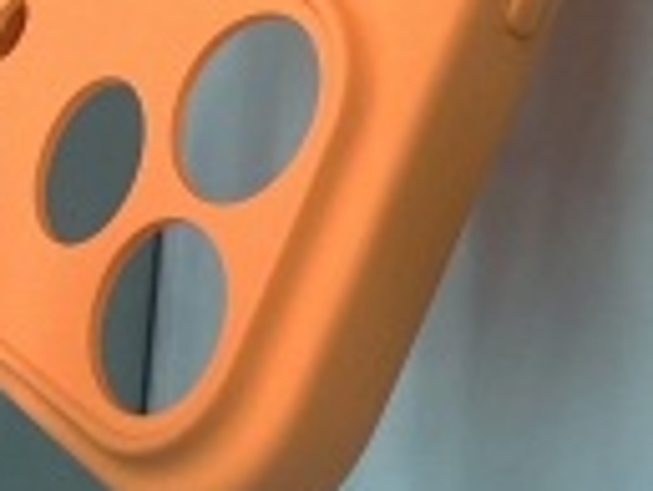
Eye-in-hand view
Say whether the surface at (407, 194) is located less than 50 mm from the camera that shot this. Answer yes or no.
no

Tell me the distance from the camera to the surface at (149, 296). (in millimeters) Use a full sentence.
Measured from the camera, the surface at (149, 296) is 202 mm away.

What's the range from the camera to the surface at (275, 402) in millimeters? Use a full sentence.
The estimated depth of the surface at (275, 402) from the camera is 87 mm.

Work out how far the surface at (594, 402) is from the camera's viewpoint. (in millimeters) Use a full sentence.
In camera coordinates, the surface at (594, 402) has a depth of 150 mm.

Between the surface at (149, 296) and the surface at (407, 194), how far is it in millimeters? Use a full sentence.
Taking depth into account, the surface at (407, 194) and the surface at (149, 296) are 121 mm apart.

